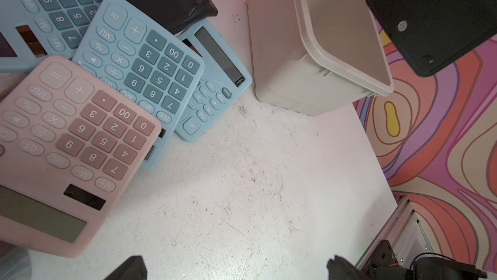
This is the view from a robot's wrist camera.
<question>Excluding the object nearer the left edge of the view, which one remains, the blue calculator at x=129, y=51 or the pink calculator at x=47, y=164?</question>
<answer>the blue calculator</answer>
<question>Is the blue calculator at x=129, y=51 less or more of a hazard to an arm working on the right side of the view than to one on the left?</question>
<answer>less</answer>
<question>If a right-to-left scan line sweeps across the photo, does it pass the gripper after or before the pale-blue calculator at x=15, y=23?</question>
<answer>before</answer>
